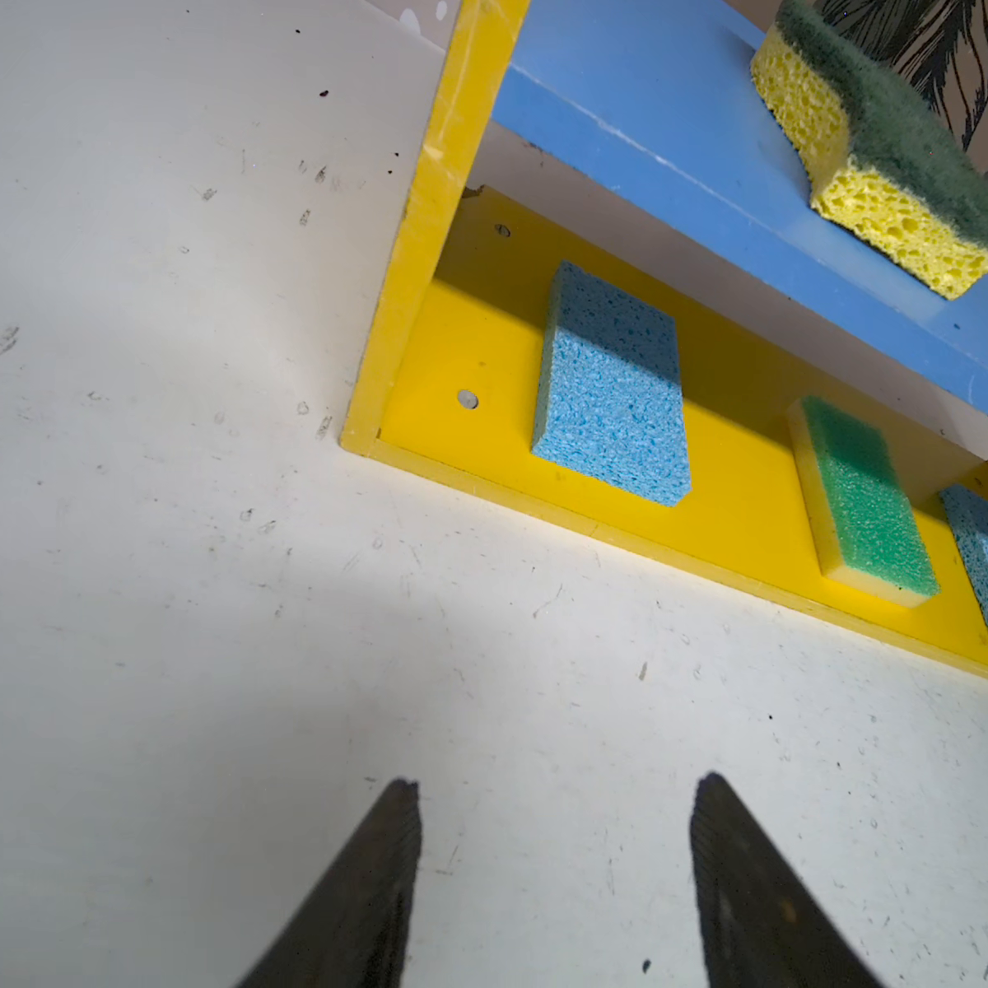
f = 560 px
Prompt: Which way to the blue sponge at (608, 409) from the tool tip, left or right?
Response: Right.

Prompt: How far must I push the gripper forward so the fingertips line up with the blue sponge at (608, 409)?
Response: 0.18 m.

Prompt: What distance lies between the bright green foam sponge at (861, 512) and the tips of the gripper?
Response: 0.28 m.

